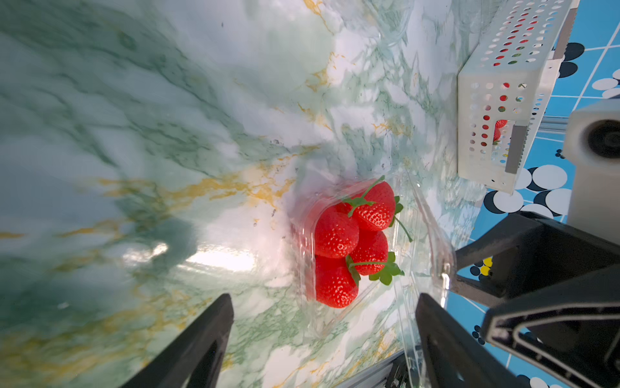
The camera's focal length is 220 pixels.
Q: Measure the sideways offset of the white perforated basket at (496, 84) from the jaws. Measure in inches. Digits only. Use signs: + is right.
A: 8.3
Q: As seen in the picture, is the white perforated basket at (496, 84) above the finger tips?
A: yes
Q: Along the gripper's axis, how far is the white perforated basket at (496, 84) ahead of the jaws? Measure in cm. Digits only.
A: 21.8
